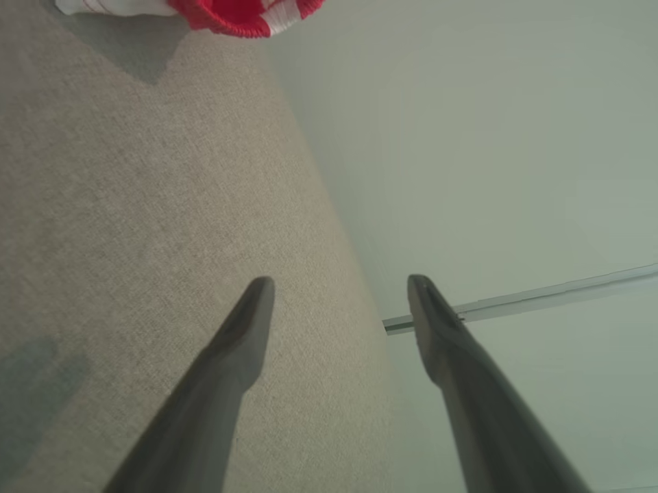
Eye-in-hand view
- The surface at [166, 51] or the surface at [573, 209]: which one is farther away from the camera?
- the surface at [573, 209]
- Distance of the surface at [44, 321] relative to the surface at [166, 51]?
- 6.9 inches
- How far back from the lens is the surface at [514, 436]?
- 2.2 inches
- Estimate the distance from the camera to the surface at [44, 321].
- 4.9 inches
- How much distance lies between the surface at [573, 209] and the surface at [514, 436], point to point?
- 33.5 inches
- Which is closest to the camera between the surface at [521, 303] and the surface at [184, 197]?
- the surface at [184, 197]
